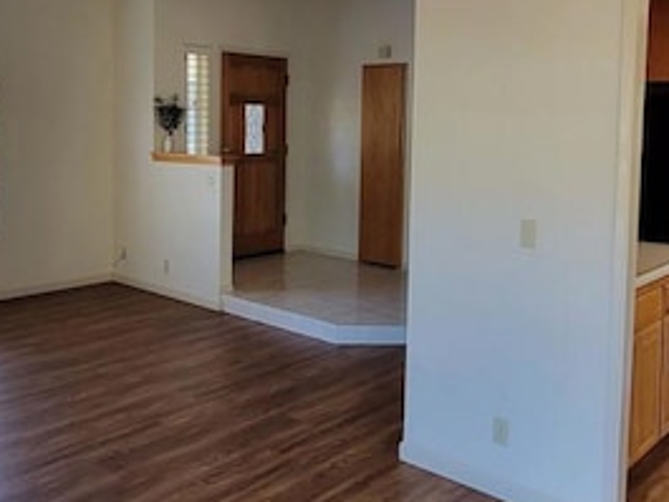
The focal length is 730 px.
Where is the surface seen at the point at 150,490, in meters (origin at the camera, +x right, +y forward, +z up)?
(-0.80, 3.27, -1.01)

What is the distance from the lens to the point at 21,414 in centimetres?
400

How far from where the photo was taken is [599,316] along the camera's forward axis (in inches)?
116

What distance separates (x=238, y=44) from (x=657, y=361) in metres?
4.98

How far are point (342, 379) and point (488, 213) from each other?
181cm

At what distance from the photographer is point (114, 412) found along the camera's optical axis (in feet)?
13.3

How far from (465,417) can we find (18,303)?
433 centimetres

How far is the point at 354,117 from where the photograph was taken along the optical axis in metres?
7.47

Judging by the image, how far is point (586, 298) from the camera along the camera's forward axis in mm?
2966

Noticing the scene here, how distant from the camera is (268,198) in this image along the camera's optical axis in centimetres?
765

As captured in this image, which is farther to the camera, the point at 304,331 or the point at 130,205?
the point at 130,205

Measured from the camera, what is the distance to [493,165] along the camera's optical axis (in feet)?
10.3

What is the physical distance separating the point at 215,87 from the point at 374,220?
2.05 m

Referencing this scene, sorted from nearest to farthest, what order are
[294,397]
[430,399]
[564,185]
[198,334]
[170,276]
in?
[564,185], [430,399], [294,397], [198,334], [170,276]

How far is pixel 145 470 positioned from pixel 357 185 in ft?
15.0

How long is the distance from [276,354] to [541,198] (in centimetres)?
254

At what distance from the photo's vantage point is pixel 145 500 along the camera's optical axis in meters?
3.19

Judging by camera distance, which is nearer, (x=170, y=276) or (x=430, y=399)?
(x=430, y=399)

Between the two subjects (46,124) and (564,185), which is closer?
(564,185)

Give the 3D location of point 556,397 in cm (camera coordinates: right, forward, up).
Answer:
(90, 311, -58)

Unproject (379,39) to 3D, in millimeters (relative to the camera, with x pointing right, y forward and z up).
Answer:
(447, 7113, 2146)

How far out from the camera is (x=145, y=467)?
3468 millimetres

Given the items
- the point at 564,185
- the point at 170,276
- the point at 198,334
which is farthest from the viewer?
the point at 170,276
